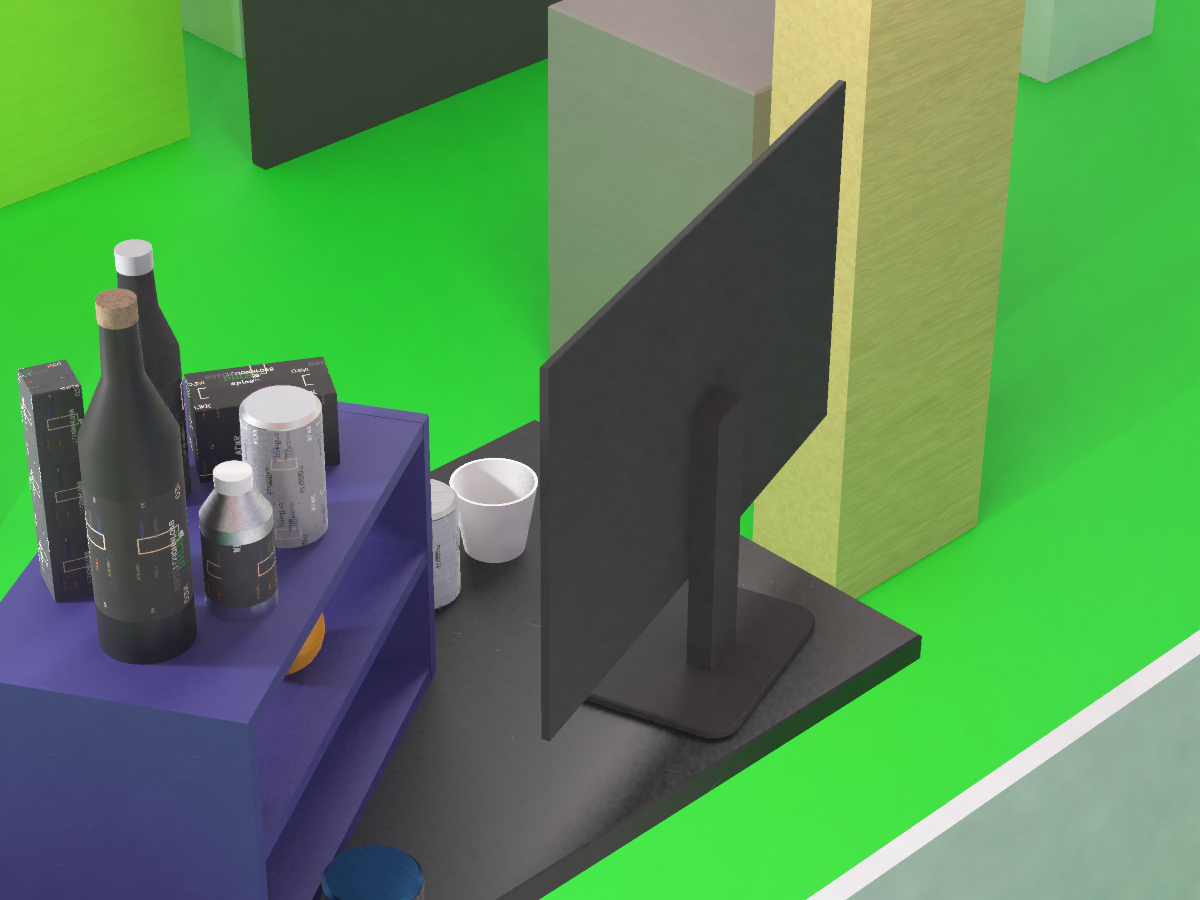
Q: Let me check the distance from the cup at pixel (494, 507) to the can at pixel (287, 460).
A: 0.50 m
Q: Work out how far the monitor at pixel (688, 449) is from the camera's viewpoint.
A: 2.53 m
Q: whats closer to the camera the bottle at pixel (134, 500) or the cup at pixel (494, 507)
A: the bottle
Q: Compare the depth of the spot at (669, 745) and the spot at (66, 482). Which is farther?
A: the spot at (669, 745)
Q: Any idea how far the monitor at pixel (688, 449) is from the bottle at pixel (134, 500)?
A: 0.59 m
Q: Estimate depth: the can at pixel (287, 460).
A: 2.28 m
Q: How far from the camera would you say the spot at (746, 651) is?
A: 2.67 m
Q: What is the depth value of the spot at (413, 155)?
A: 5.33 m
